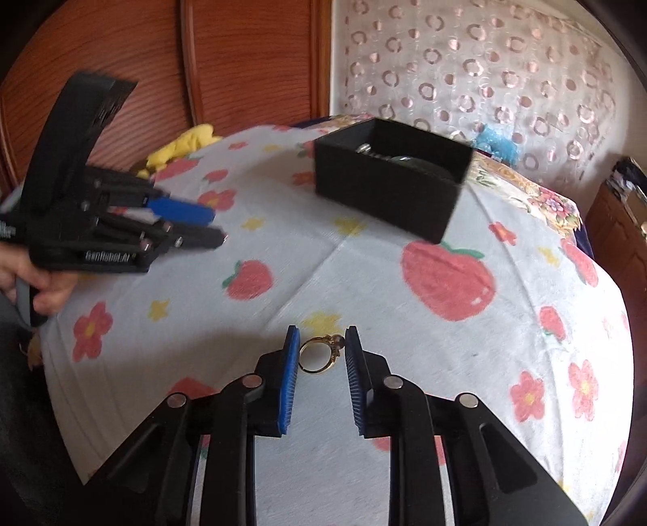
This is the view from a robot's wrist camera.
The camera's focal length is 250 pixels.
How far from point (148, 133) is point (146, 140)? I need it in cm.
distance from point (146, 140) to point (148, 133) is roughly 2.4 centimetres

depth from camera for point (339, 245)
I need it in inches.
In this image, the depth of point (339, 245) is roughly 7.3 inches.

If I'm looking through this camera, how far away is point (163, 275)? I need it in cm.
Seen from the camera, point (163, 275) lies at a depth of 16.8 centimetres.

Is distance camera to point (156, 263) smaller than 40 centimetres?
Yes

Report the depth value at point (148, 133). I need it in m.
In this image, the depth of point (148, 133) is roughly 0.594 metres.

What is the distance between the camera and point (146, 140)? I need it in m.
Looking through the camera, point (146, 140) is about 0.600 metres away.

